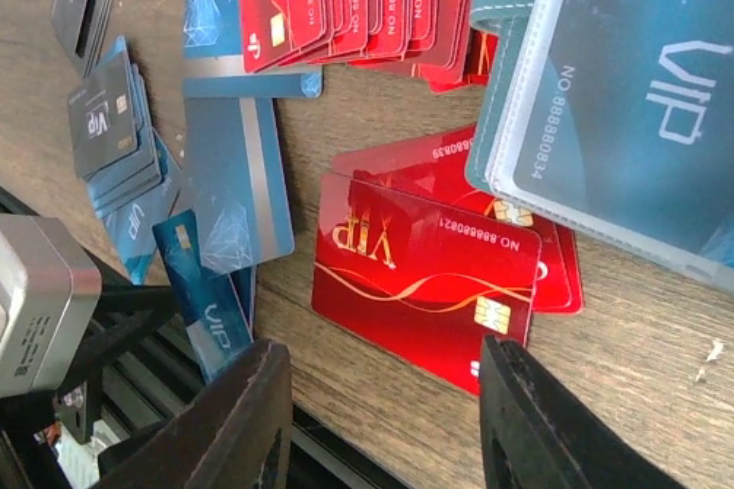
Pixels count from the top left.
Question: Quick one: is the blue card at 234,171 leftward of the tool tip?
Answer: Yes

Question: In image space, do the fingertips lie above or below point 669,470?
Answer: Above

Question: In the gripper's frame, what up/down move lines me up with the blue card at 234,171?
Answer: 28 millimetres down

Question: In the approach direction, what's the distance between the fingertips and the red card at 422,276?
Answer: Approximately 77 millimetres

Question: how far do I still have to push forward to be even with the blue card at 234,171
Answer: Approximately 137 millimetres

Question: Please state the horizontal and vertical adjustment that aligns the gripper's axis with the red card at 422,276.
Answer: 12 millimetres right, 36 millimetres down

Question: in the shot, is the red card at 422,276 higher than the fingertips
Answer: Yes

